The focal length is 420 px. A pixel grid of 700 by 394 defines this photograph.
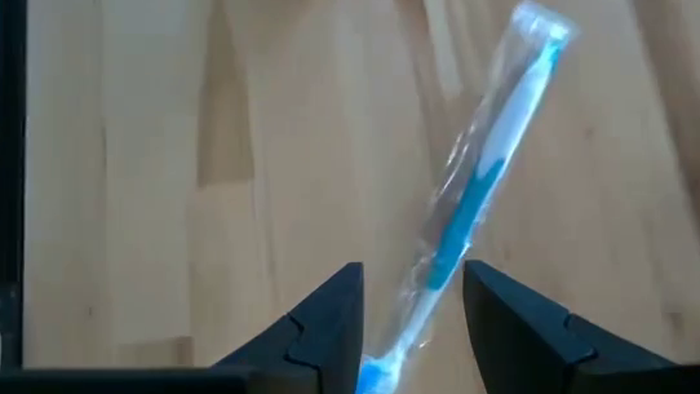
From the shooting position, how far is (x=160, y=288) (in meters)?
0.21

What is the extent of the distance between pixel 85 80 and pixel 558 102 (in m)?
0.25

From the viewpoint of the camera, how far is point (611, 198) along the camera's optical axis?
6.39 inches

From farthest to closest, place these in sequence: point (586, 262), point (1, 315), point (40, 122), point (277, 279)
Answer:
point (40, 122), point (1, 315), point (277, 279), point (586, 262)

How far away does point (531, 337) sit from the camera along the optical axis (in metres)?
0.07

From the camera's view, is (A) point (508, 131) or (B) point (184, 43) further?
(B) point (184, 43)

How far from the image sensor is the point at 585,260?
6.33 inches

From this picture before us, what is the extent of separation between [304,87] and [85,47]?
0.444 feet

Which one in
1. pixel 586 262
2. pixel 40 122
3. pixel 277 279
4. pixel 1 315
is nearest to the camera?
pixel 586 262

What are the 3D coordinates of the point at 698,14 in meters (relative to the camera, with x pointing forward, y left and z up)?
(0.166, -0.147, 0.077)

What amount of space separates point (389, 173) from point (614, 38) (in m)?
0.11

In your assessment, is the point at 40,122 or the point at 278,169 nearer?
the point at 278,169

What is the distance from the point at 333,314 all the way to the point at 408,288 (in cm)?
10.8

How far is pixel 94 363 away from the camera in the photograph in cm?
20.8

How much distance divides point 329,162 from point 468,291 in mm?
112

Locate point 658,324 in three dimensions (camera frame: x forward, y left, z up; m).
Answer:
(0.150, -0.118, -0.049)

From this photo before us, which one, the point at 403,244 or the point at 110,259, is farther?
the point at 110,259

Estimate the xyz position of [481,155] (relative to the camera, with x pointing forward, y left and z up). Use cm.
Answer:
(17.9, -5.7, 1.8)

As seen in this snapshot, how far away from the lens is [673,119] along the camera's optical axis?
6.35 inches

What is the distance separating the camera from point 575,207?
6.51 inches

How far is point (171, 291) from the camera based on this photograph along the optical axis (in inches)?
8.06

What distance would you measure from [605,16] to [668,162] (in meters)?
0.07

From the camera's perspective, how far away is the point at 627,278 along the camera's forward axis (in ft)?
0.51
